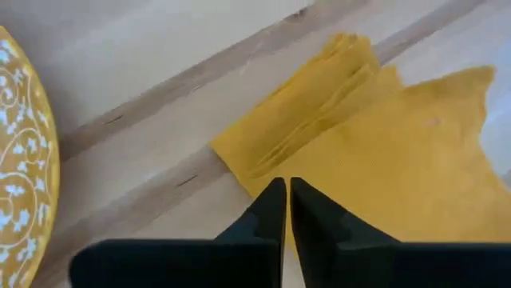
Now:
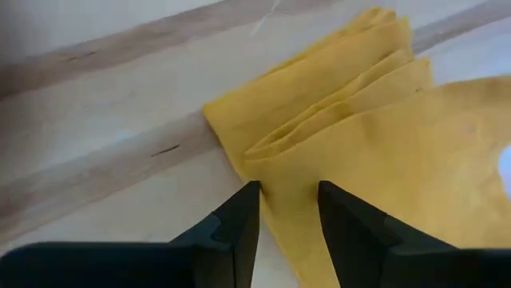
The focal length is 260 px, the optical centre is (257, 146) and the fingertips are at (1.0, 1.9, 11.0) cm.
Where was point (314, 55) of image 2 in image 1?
[293, 83]
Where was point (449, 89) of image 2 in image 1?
[409, 91]
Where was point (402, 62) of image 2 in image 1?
[370, 74]
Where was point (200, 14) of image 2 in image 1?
[198, 69]
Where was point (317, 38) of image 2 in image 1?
[296, 68]
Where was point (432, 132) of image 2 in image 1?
[402, 130]
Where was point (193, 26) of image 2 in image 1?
[194, 79]
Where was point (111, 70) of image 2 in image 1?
[137, 125]
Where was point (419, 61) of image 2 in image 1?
[384, 70]
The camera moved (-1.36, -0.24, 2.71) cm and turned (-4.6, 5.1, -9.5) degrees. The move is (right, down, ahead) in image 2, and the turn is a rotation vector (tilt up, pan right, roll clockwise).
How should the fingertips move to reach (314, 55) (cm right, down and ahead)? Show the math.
Same point in image 1: (293, 83)
Lens distortion: small
With the camera's turn undone = (293, 83) rotated by (4.6, -5.1, 9.5) degrees = (282, 66)
Parallax in x = 282 - 314 = -32 px
Pixels from centre = 282 - 257 = 25 px
Depth = (focal length · move right - pixels from centre · move ahead) / parallax = (260 · (-1.36) - 25 · 2.71) / (-32) = (-353.6 - 67.75) / (-32) = -421.35 / (-32) = 13.2 cm
Right of the camera = (x - centre x) · depth / focal length = (314 - 257) · 13.2 / 260 = 2.9 cm
Down from the camera = (y - centre y) · depth / focal length = (55 - 146) · 13.2 / 260 = -4.6 cm
From the fingertips = (right, down, depth) - fingertips = (2.9, -4.6, 13.2) - (1.0, 1.9, 11.0) = (1.9, -6.5, 2.2) cm
Between the fingers? no
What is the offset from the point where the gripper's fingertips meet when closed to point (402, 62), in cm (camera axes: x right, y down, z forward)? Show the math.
Same point in image 1: (370, 74)
Lens distortion: small
With the camera's turn undone = (370, 74) rotated by (4.6, -5.1, 9.5) degrees = (357, 72)
Parallax in x = 357 - 402 = -45 px
Pixels from centre = 357 - 257 = 100 px
Depth = (focal length · move right - pixels from centre · move ahead) / parallax = (260 · (-1.36) - 100 · 2.71) / (-45) = (-353.6 - 271) / (-45) = -624.6 / (-45) = 13.9 cm
Right of the camera ≈ 7.9 cm
Down from the camera ≈ -4.6 cm
From the fingertips = (right, down, depth) - fingertips = (7.9, -4.6, 13.9) - (1.0, 1.9, 11.0) = (6.9, -6.5, 2.9) cm
Between the fingers? no
